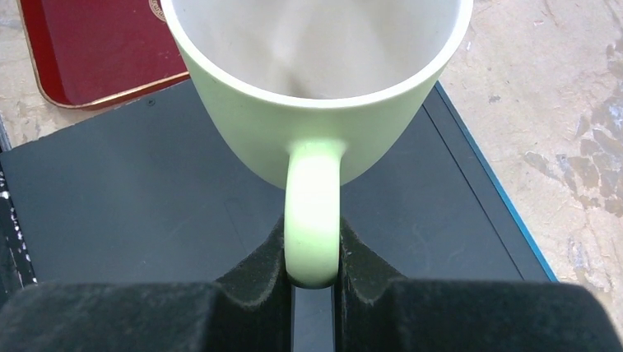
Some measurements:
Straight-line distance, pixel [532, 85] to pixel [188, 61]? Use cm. approx. 31.5 cm
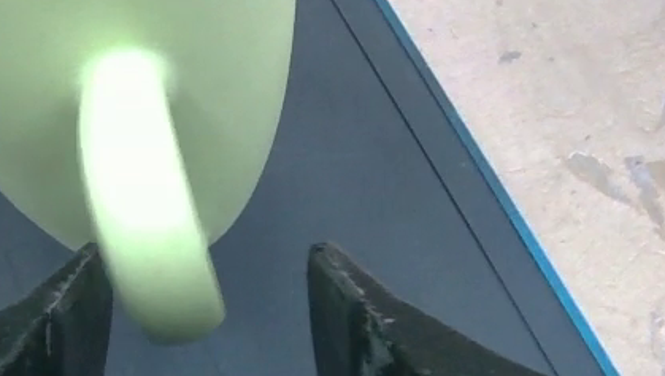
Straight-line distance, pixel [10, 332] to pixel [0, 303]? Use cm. approx. 14.3 cm
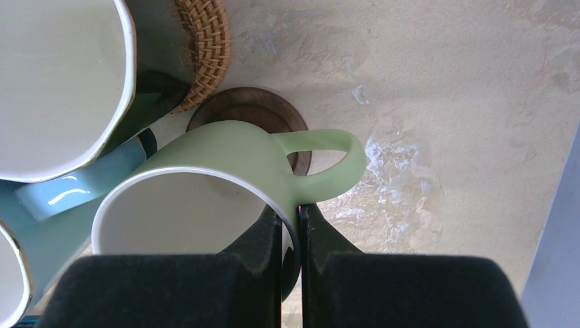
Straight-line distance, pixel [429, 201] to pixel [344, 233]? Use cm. approx. 7.3 cm
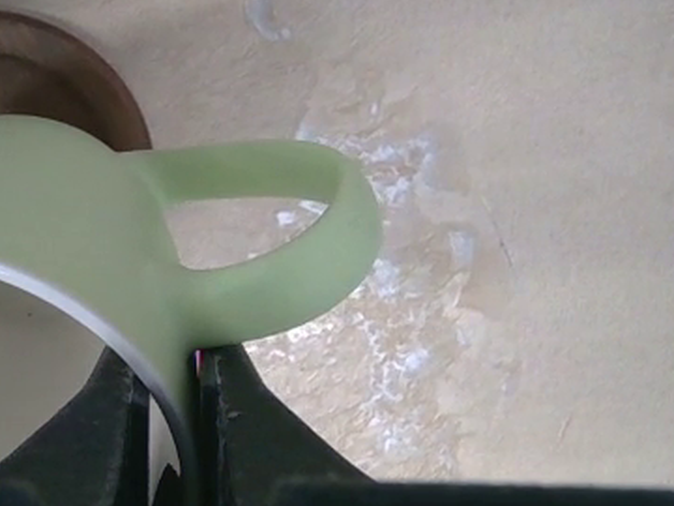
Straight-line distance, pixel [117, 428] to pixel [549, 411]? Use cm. approx. 22.1 cm
